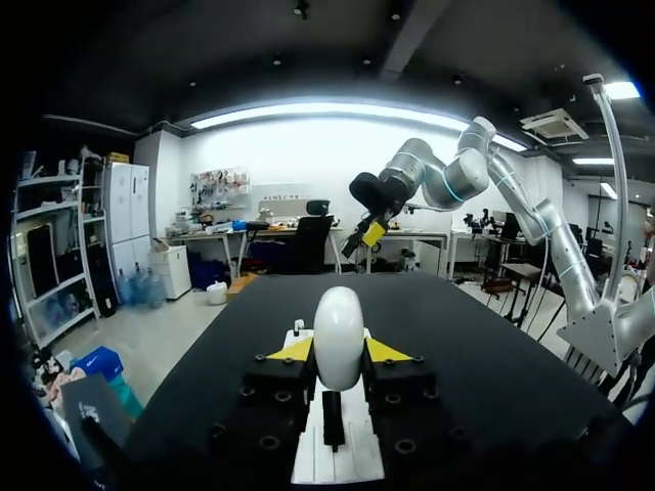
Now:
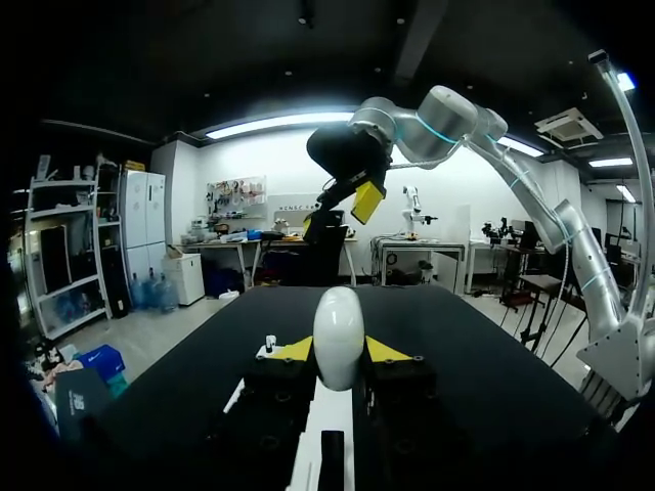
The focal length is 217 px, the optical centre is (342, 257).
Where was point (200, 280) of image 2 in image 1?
[186, 273]
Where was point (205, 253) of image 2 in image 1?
[190, 245]
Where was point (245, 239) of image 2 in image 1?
[230, 230]
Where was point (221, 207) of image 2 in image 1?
[205, 197]
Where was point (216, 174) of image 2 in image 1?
[200, 164]
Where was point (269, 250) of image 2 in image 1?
[255, 240]
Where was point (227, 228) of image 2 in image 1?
[211, 219]
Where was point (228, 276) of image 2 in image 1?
[214, 268]
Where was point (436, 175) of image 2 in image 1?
hidden
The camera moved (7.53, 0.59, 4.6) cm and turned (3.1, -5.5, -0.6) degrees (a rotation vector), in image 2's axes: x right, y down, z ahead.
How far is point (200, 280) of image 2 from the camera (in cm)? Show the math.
In image 1: (186, 273)
Lens distortion: too large to triangulate
Depth by eye: about 244.2 cm
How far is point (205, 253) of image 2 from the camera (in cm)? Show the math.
In image 1: (190, 245)
Lens distortion: too large to triangulate
Depth by eye: about 303.1 cm
